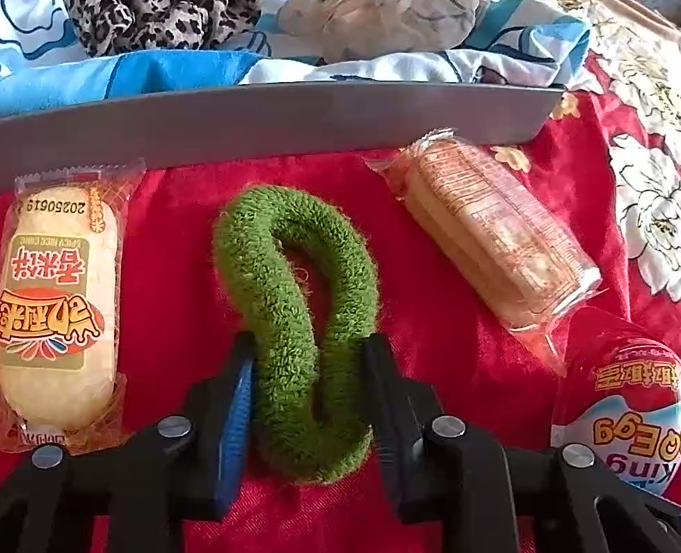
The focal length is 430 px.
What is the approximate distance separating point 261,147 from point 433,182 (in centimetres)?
6.7

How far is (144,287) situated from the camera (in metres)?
0.13

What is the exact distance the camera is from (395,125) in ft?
0.55

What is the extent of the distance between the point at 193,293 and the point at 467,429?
3.63 inches

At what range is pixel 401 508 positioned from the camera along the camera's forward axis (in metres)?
0.07

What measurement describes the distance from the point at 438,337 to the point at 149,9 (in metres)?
0.19

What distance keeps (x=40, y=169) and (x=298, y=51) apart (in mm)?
135

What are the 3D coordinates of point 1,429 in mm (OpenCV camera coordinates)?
(-90, 45, 85)

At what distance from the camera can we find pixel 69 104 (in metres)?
0.11

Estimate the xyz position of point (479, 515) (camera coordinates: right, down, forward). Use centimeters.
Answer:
(2.2, 3.8, 5.9)

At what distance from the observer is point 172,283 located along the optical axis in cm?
13.2

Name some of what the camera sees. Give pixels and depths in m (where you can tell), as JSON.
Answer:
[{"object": "beige scrunchie", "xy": [379, 0], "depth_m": 0.159}, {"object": "grey tray", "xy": [225, 132], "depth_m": 0.147}, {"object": "leopard scrunchie", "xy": [162, 0], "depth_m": 0.164}, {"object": "green fuzzy hair tie", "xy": [294, 271]}]

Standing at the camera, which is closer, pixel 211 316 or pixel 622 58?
pixel 211 316

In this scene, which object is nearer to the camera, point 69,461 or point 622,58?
point 69,461

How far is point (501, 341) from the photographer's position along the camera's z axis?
13.9 centimetres

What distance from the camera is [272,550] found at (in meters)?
0.10

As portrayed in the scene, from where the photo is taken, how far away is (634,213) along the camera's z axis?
0.19m

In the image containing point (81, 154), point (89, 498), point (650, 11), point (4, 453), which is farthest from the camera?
point (650, 11)
